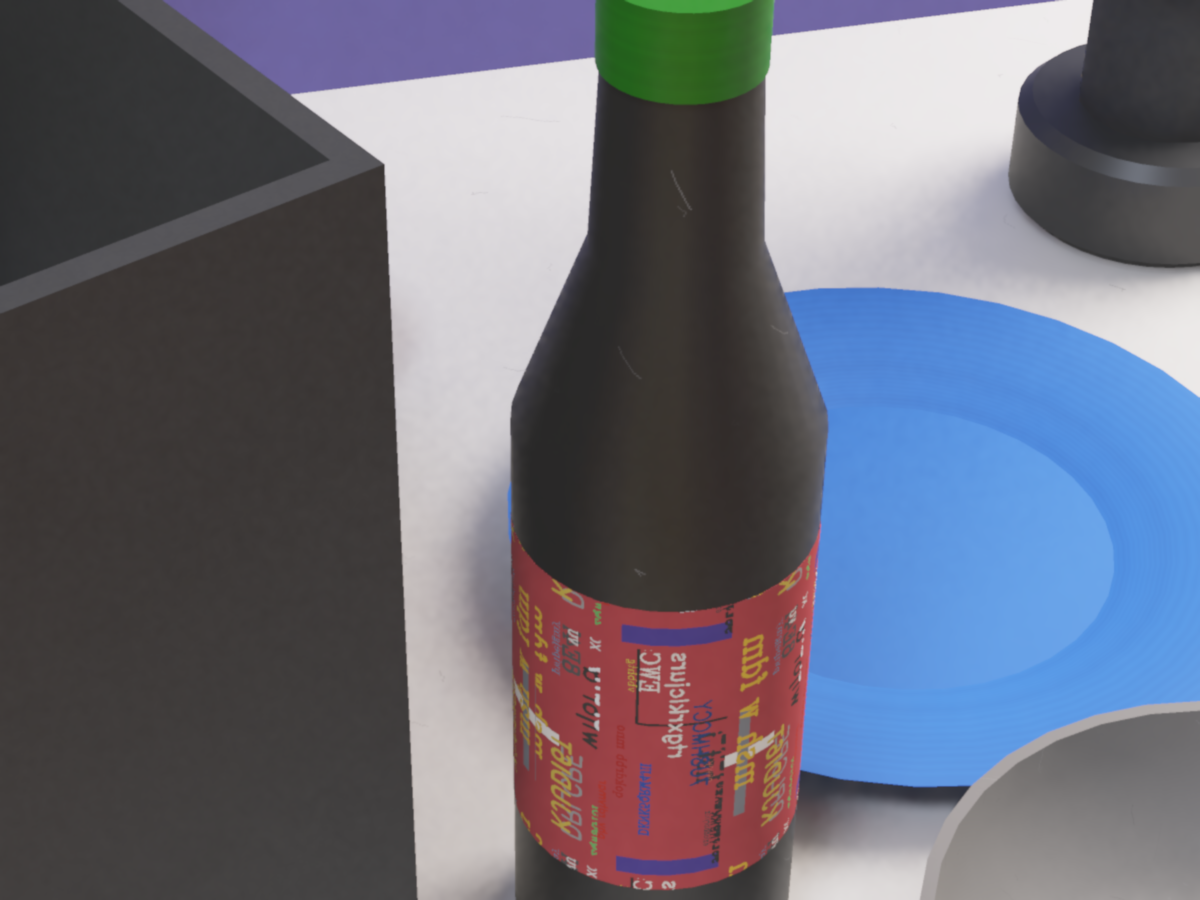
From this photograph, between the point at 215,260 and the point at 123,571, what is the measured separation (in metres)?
0.06

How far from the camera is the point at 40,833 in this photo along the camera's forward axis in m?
0.43

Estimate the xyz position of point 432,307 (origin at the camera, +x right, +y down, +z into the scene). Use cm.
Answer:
(-4.9, -4.2, 75.5)

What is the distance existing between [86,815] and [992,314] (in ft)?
1.22

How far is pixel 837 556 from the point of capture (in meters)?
0.66

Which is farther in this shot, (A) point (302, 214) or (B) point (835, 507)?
(B) point (835, 507)

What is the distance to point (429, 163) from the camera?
817 millimetres

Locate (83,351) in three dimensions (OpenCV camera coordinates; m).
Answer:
(-0.076, -0.015, 0.382)

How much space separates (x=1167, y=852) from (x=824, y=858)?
0.250ft

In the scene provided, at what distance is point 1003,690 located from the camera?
2.035ft

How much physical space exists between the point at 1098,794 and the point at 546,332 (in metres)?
0.18

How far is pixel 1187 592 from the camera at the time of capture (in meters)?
0.64

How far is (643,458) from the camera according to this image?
461 millimetres

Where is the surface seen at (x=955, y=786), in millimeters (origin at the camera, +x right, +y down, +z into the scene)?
(83, 79, 604)

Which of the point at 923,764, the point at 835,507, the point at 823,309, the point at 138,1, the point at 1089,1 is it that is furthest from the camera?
the point at 1089,1

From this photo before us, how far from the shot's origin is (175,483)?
0.41 meters

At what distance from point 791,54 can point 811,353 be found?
18.7 centimetres

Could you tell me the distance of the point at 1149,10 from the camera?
29.24 inches

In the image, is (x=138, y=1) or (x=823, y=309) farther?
(x=823, y=309)

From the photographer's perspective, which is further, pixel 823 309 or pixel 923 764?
pixel 823 309

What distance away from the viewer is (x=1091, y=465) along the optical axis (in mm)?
690

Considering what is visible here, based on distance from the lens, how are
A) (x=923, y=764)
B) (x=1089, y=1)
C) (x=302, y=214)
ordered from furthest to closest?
1. (x=1089, y=1)
2. (x=923, y=764)
3. (x=302, y=214)

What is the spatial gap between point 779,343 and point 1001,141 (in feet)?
1.27
